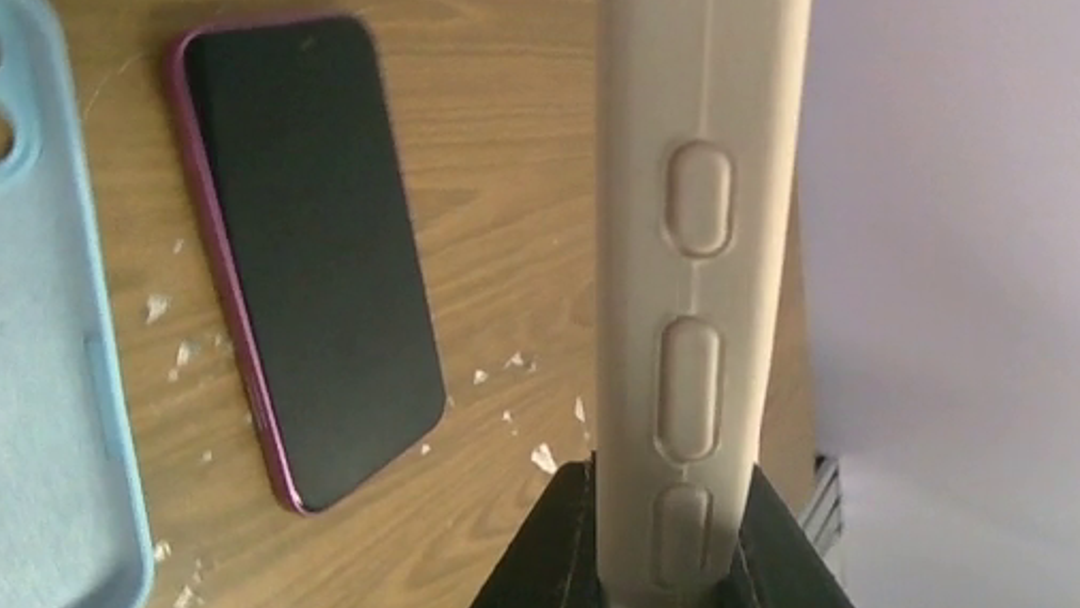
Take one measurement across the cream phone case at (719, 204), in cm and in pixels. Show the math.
Actual span ≈ 1.1 cm
Opposite edges: (600, 199), (785, 207)
Span in pixels = √((785 - 600)² + (207 - 199)²) = 185 px
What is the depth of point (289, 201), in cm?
24.2
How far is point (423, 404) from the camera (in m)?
0.29
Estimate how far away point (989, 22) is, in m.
0.70
